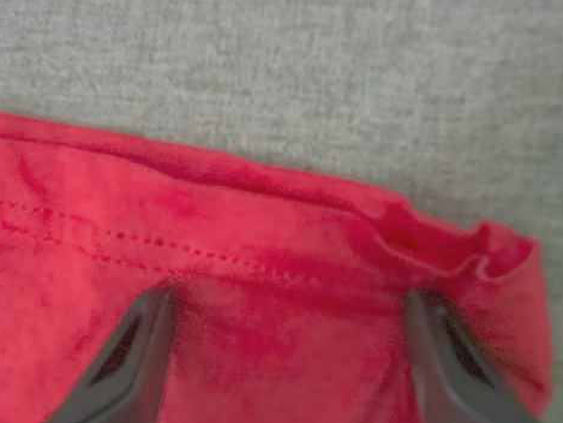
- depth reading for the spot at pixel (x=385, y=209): 9.4 cm.
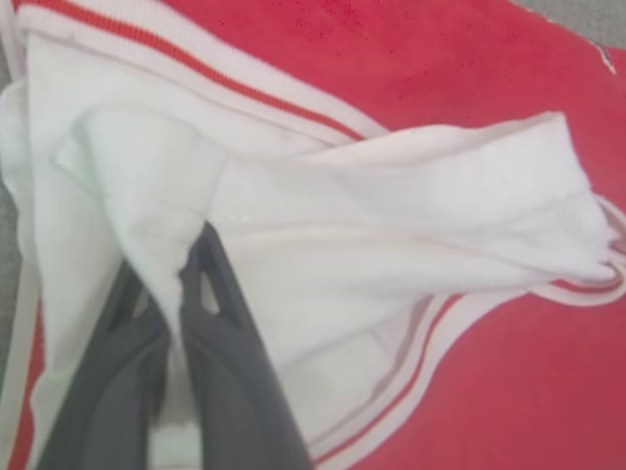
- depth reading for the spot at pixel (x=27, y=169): 11.9 cm.
